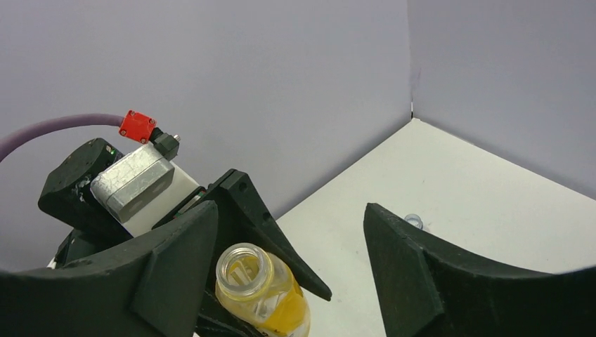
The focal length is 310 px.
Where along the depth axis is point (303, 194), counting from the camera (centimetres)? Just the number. 87.5
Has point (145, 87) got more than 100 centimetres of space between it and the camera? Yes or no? No
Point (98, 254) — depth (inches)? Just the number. 3.2
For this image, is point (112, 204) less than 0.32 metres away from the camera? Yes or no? Yes
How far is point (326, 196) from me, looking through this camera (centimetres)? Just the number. 86.8
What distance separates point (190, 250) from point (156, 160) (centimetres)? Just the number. 10.0
